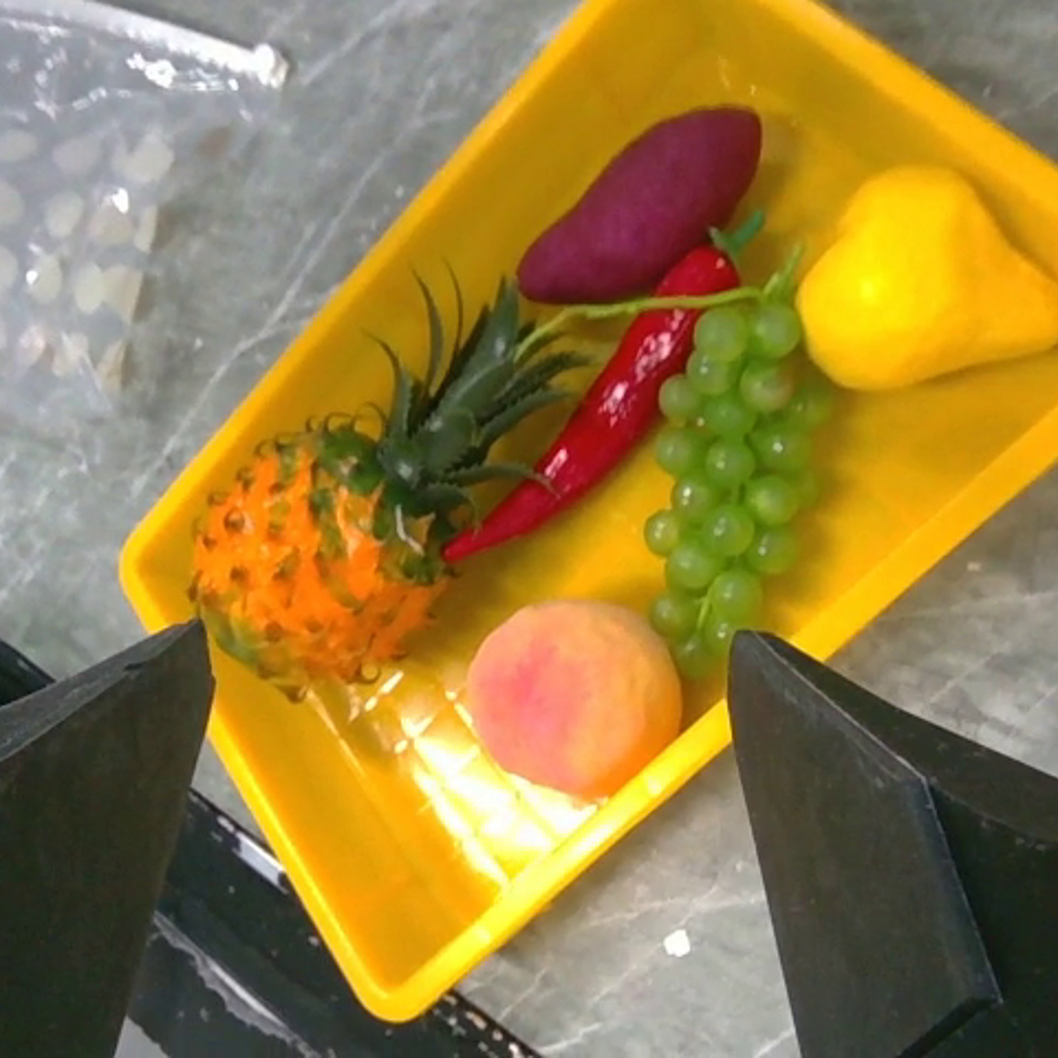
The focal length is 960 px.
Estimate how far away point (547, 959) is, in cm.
39.5
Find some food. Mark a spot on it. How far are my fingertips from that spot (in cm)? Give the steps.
Where the fingertips would meet: at (469, 645), depth ≈ 14.9 cm
Food: at (926, 303), depth ≈ 30.1 cm
Forward = object depth − fingertip depth = 30.1 − 14.9 = 15.2 cm
Right of the fingertips ≈ 13.9 cm
Down from the fingertips ≈ -8.9 cm
Distance = √(forward² + right² + down²) = √(15.2² + 13.9² + (-8.9)²) = 22.4 cm
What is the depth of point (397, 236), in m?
0.399
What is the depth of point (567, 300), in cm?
40.1
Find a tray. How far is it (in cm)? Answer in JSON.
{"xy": [433, 849], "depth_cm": 42.5}
